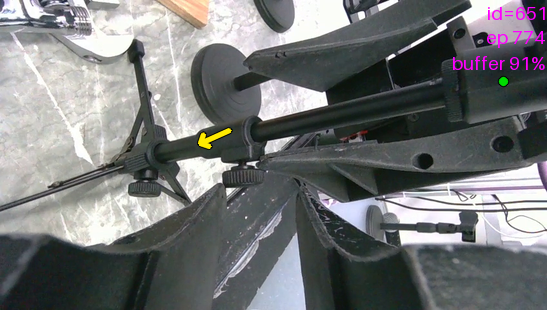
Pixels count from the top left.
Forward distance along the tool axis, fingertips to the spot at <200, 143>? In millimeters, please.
26 mm
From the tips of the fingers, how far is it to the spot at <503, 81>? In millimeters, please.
111 mm
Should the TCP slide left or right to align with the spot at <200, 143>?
Left
